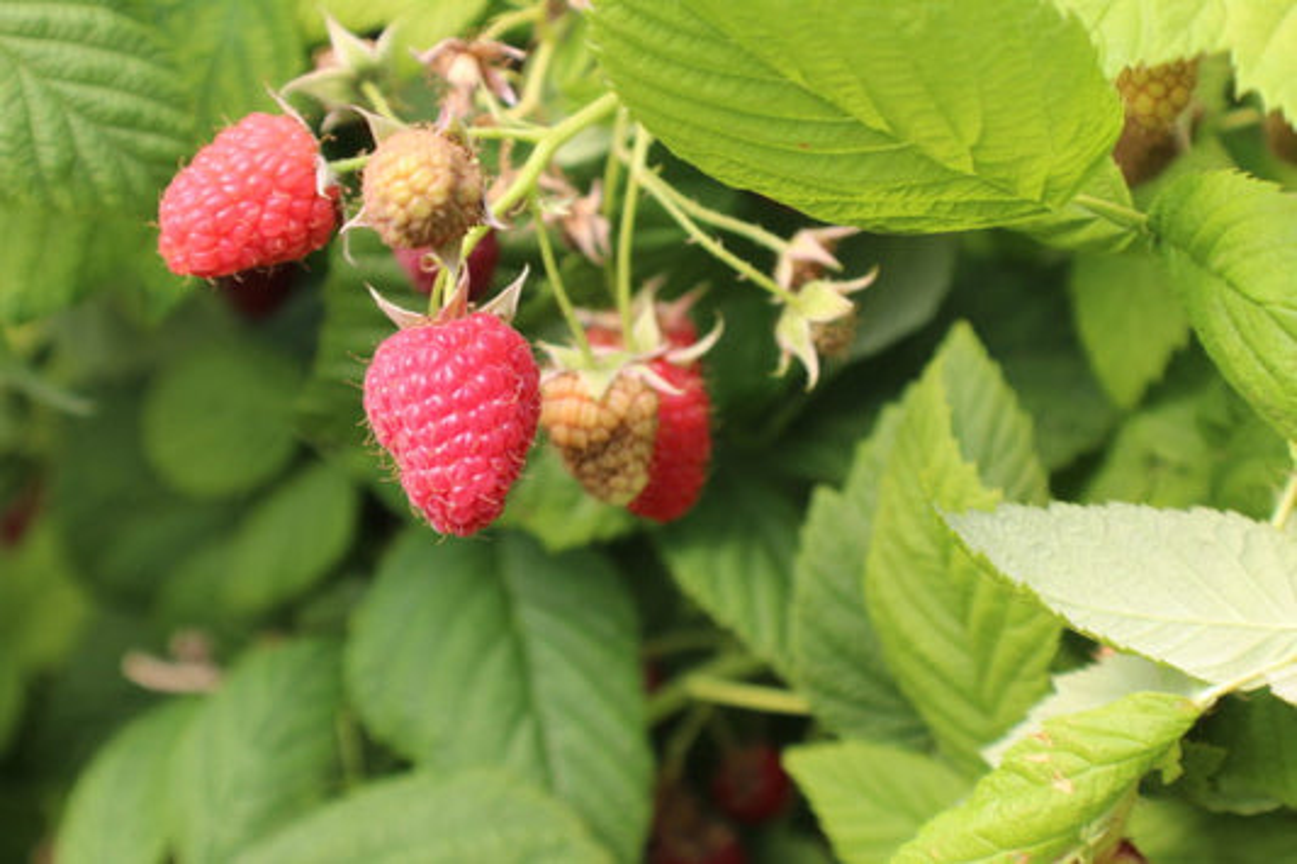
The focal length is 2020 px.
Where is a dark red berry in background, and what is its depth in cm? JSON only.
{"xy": [475, 266], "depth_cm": 27.0}
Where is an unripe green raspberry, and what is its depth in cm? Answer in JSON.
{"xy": [422, 191], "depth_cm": 23.4}
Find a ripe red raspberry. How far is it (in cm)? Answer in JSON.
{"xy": [456, 414], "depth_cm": 24.1}
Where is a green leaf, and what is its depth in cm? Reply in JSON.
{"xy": [933, 575], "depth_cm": 26.6}
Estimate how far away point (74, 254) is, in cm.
29.3
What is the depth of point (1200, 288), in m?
0.24
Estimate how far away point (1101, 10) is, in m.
0.24
